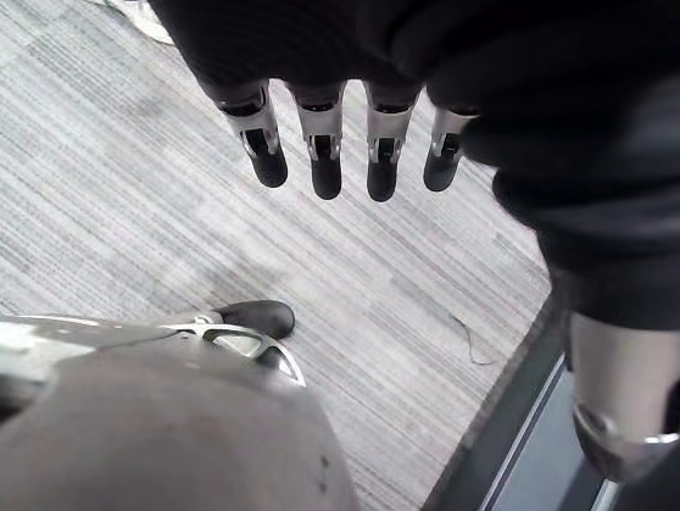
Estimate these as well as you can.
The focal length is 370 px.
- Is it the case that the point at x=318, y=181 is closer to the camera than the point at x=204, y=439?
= no
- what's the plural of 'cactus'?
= cacti or cactuses
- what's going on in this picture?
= a robot hand with dark fingertips is held above a light grey striped floor, with more robot parts at the bottom and right and a dark-edged panel in the lower right.
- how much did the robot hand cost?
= i can't tell its price from a photo.
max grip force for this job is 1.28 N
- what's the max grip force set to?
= 1.28 N
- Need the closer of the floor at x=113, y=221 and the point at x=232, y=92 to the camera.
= point at x=232, y=92
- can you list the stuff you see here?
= robot fingers with black tips, black and grey robot parts, a striped grey floor, a thin dark strand on the floor and a blue-grey panel with a dark edge.
